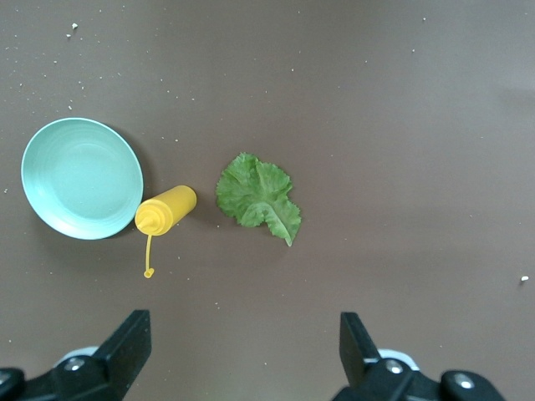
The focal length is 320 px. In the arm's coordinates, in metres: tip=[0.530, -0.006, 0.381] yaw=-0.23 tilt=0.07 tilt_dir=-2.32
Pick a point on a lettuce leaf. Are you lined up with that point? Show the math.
Lettuce leaf: pixel (253, 188)
Spot straight below the gripper: (268, 198)
Error right in the picture: about -0.024 m
Error up in the picture: about 0.017 m
Picture right, in the arm's axes = (cos(yaw), sin(yaw)) = (cos(-0.23), sin(-0.23)) = (0.974, -0.228)
Picture up, in the arm's axes = (-sin(yaw), cos(yaw)) = (0.228, 0.974)
Move = error right * picture right + error up * picture up = -0.024 * (0.974, -0.228) + 0.017 * (0.228, 0.974) = (-0.019, 0.022) m
New position = tip + move = (0.530, -0.006) + (-0.019, 0.022) = (0.511, 0.016) m
Length of the move = sqrt((-0.019)^2 + 0.022^2) = 0.029 m
Lined up (within 0.02 m)? 0.029 >= 0.02, so no
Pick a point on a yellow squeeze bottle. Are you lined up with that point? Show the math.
Yellow squeeze bottle: pixel (160, 212)
Spot straight below the gripper: (268, 198)
Error right in the picture: about -0.128 m
Error up in the picture: about 0.007 m, after correcting for the viewing angle (in raw pixels, the point is below the landing spot)
Picture right, in the arm's axes = (cos(yaw), sin(yaw)) = (cos(-0.23), sin(-0.23)) = (0.974, -0.228)
Picture up, in the arm's axes = (-sin(yaw), cos(yaw)) = (0.228, 0.974)
Move = error right * picture right + error up * picture up = -0.128 * (0.974, -0.228) + 0.007 * (0.228, 0.974) = (-0.123, 0.036) m
New position = tip + move = (0.530, -0.006) + (-0.123, 0.036) = (0.407, 0.030) m
Length of the move = sqrt((-0.123)^2 + 0.036^2) = 0.128 m
Lined up (within 0.02 m)? 0.128 >= 0.02, so no
